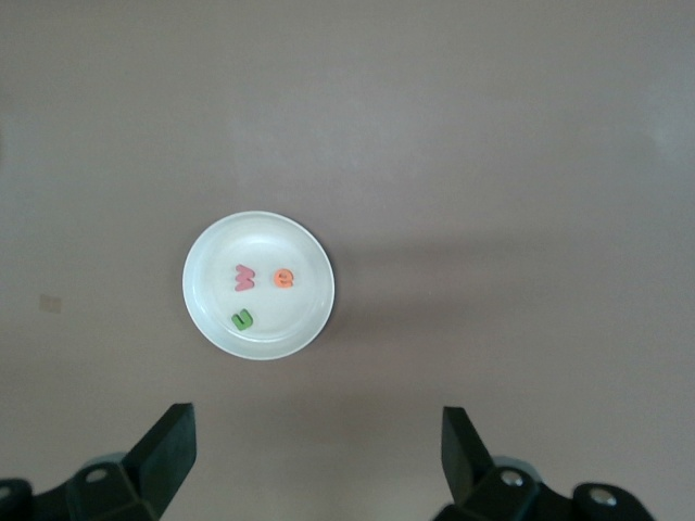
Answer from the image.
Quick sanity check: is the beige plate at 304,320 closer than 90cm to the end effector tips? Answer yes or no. Yes.
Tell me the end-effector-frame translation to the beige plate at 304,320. 4.7cm to the left, 6.6cm down, 40.1cm forward.
